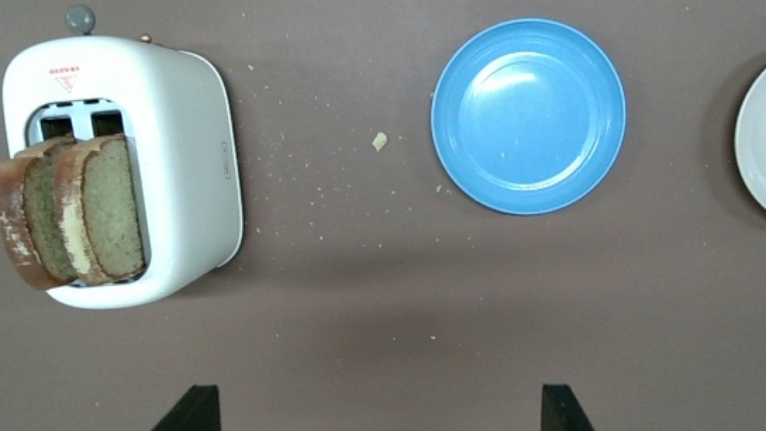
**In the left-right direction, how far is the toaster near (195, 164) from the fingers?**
0.186 m left

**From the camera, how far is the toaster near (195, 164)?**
0.479 m

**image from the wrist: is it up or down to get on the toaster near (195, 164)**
up

